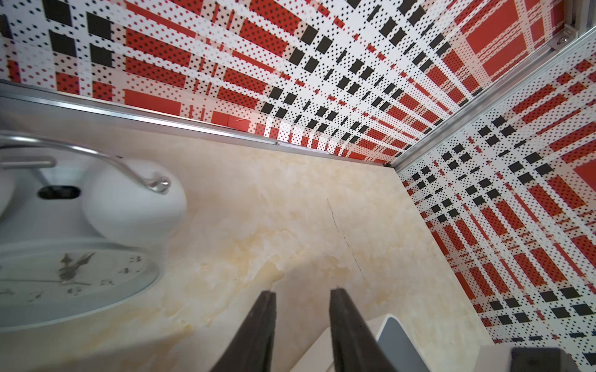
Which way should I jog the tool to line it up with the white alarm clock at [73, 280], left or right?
For the white alarm clock at [73, 280], it's left.

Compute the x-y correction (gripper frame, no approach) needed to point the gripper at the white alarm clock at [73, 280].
It's 5.6 inches left and 0.8 inches down.

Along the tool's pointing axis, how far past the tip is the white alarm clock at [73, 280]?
Estimated 1.1 inches.

